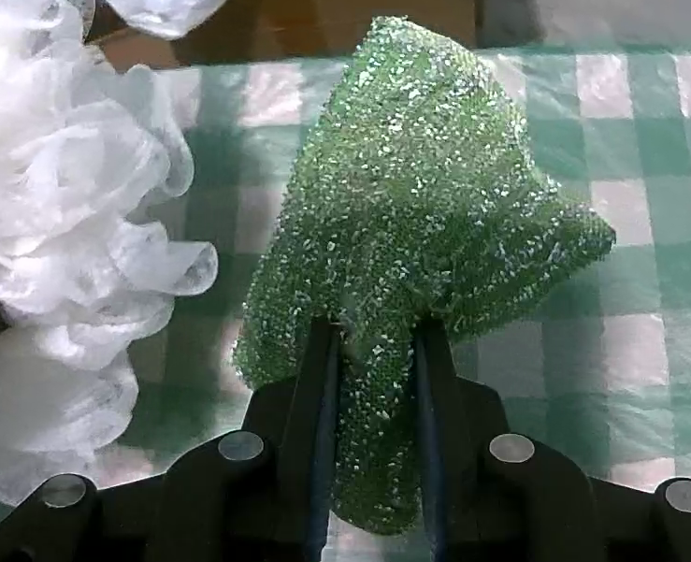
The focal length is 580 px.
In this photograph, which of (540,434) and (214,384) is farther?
(214,384)

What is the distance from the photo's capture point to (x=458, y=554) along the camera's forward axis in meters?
0.07

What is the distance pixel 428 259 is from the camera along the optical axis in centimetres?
11.8

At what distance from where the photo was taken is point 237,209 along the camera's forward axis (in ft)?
0.96

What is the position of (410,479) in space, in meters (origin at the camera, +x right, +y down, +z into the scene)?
(0.013, 0.043, 0.120)

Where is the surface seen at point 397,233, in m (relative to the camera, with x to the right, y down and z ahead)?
(0.011, -0.010, 0.117)

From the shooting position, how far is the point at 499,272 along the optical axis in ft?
0.41

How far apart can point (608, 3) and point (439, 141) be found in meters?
0.82

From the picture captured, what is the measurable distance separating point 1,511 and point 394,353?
0.845 feet

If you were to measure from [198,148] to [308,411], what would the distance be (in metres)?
0.24

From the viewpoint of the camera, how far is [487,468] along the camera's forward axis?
74mm

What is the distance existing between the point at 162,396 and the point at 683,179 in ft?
0.92

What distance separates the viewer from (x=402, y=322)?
0.12m

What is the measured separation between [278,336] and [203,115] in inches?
8.47

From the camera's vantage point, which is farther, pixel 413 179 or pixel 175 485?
pixel 413 179

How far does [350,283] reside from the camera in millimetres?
117

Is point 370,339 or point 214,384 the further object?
point 214,384

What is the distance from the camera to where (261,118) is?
0.30m

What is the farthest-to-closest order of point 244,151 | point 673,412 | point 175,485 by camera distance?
point 244,151
point 673,412
point 175,485

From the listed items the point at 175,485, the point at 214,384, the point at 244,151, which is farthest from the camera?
the point at 244,151

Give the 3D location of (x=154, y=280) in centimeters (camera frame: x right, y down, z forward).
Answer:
(-5.2, 0.1, 15.2)

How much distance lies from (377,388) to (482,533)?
0.167 ft

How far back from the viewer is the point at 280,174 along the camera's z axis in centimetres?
29.1
